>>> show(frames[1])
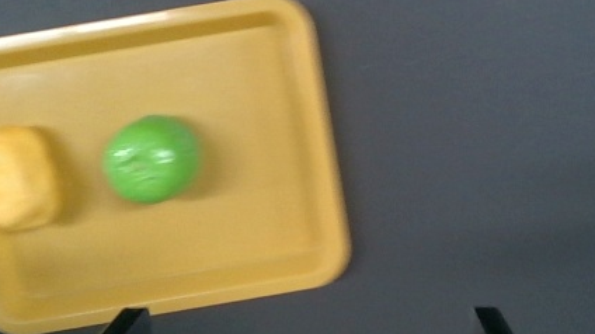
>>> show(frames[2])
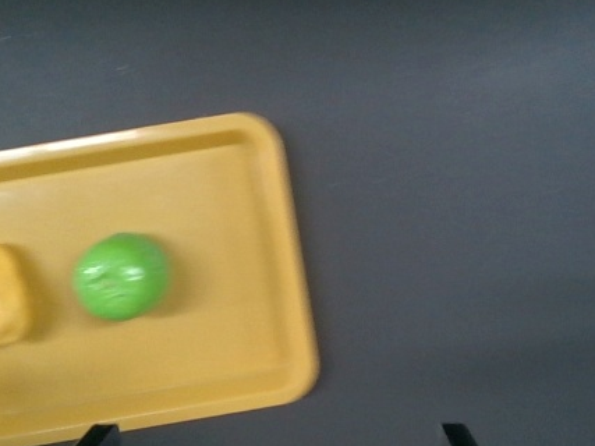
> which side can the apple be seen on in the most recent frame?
left
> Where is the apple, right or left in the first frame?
left
